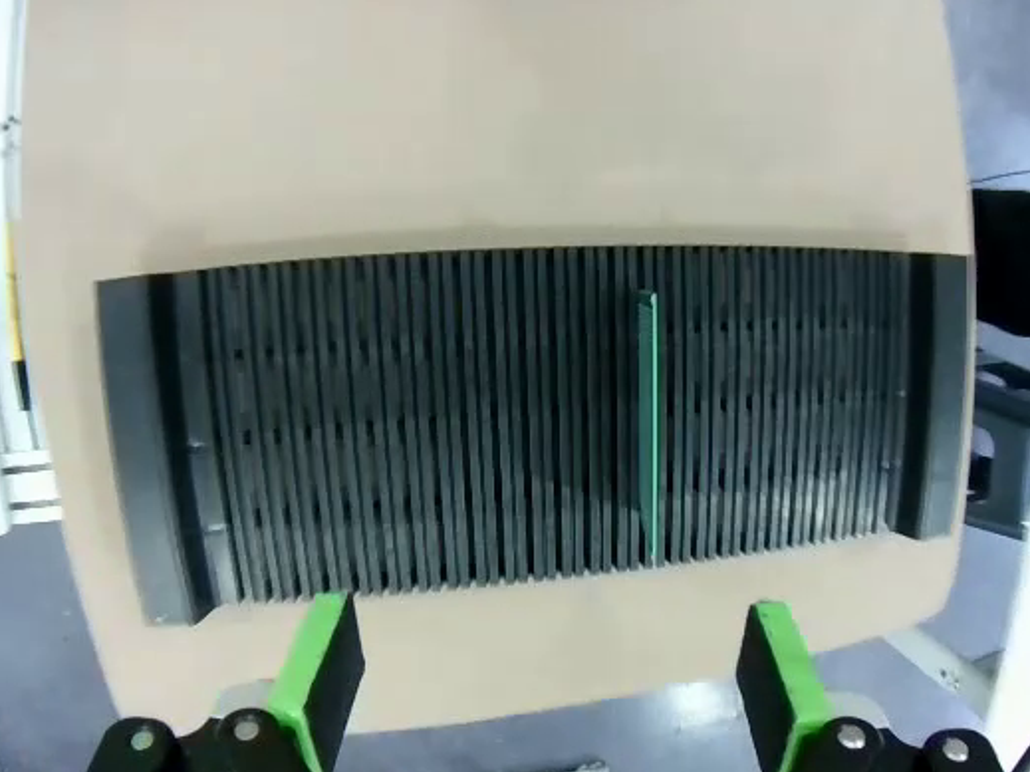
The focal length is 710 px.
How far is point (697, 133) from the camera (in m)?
0.375
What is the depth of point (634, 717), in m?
1.499
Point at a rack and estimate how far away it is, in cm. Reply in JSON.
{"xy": [401, 419], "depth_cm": 35.5}
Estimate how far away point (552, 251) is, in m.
0.351
